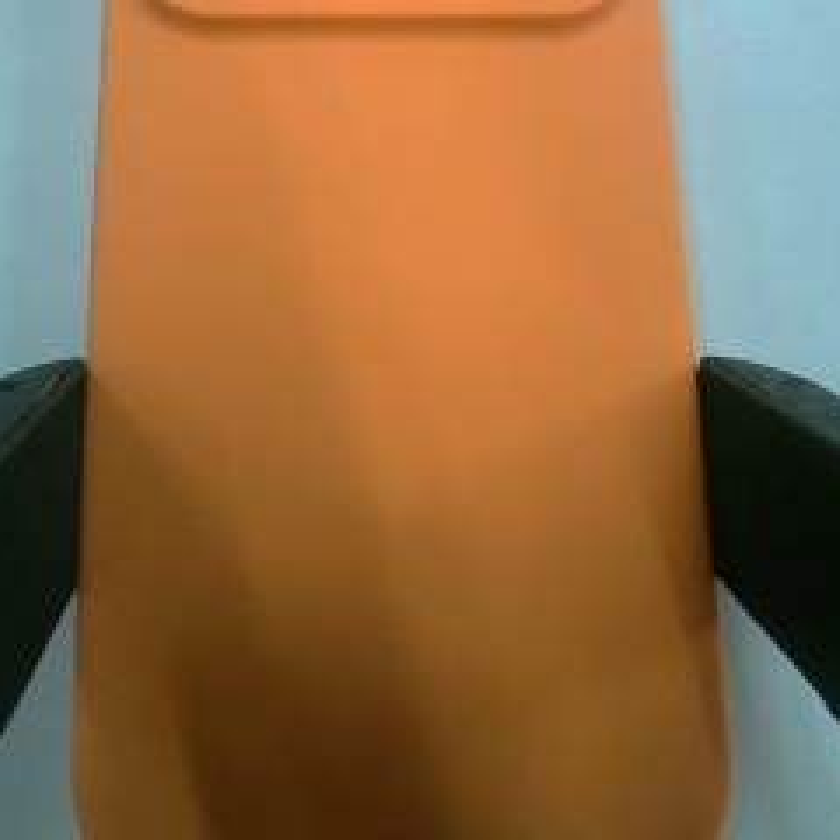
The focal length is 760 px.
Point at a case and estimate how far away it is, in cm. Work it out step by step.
Location: (390, 435)
Edge pixels: (89, 420), (694, 420)
Size in pixels = 694 - 89 = 605 px
Real size ~ 6.8 cm
Depth = focal length * real size / size in pixels = 760 * 6.8 / 605 = 8.5 cm
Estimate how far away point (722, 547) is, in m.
0.084
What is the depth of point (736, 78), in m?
0.114
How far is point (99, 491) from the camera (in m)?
0.083
